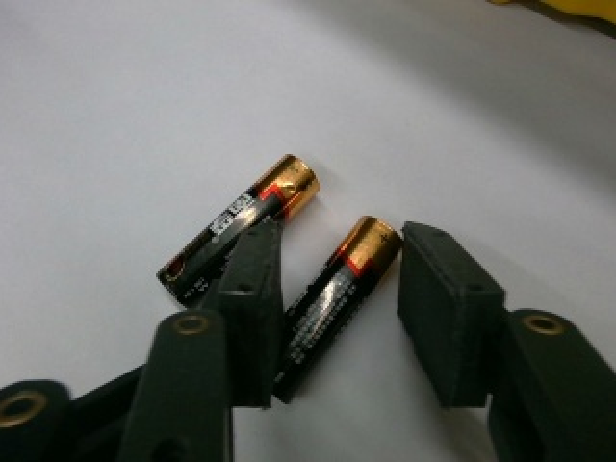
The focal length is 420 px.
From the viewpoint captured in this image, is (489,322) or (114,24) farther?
(114,24)

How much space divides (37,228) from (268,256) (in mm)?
87

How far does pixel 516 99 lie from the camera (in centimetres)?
13.2

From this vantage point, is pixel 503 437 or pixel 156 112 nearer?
pixel 503 437

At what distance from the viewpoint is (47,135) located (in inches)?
5.48

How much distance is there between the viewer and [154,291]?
11.4cm

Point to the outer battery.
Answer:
[237,226]

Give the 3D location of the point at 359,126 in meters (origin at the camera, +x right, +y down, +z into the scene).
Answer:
(0.016, -0.033, 0.132)

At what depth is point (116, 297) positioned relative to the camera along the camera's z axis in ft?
0.373

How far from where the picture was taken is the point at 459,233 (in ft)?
0.374

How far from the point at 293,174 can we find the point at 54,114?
3.60 inches

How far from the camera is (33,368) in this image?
107 millimetres

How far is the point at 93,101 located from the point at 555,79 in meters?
0.154

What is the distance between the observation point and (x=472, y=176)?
0.398 feet

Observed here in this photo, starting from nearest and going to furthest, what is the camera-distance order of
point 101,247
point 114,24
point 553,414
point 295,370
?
point 553,414
point 295,370
point 101,247
point 114,24

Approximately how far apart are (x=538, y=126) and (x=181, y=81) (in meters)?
0.117

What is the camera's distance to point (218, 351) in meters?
0.059

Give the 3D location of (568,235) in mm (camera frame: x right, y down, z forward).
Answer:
(70, 1, 112)
